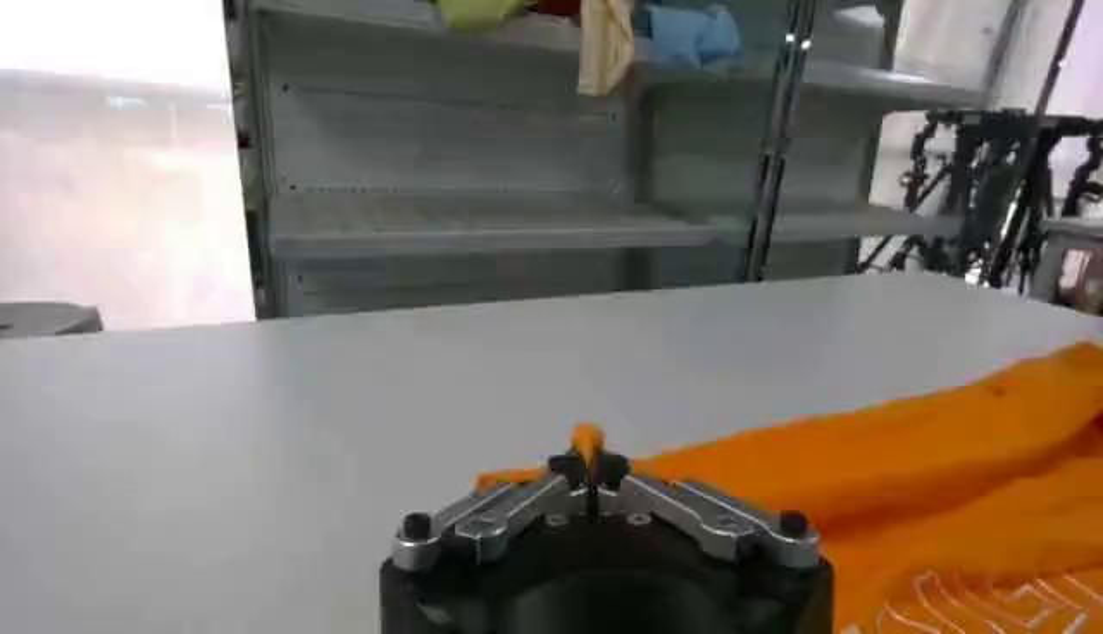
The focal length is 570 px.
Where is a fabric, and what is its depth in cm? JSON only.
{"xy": [607, 54], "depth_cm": 102.2}
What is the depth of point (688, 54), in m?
1.096
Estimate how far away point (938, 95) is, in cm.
148.0
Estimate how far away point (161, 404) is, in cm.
30.4
